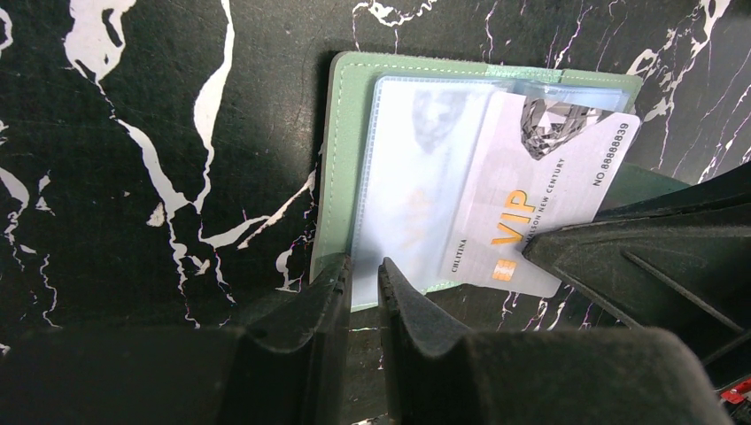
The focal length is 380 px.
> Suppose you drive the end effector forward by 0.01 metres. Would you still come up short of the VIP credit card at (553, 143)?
Yep
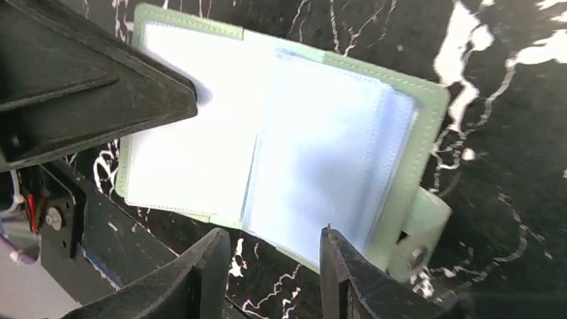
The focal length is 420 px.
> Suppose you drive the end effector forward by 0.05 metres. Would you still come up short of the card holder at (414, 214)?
Nope
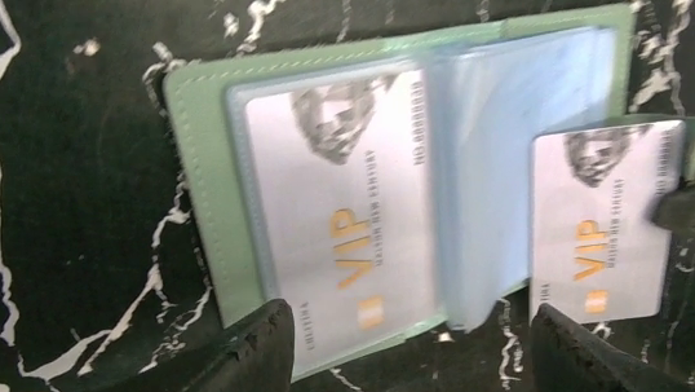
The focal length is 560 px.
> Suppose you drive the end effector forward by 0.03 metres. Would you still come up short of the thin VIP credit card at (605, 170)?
Yep
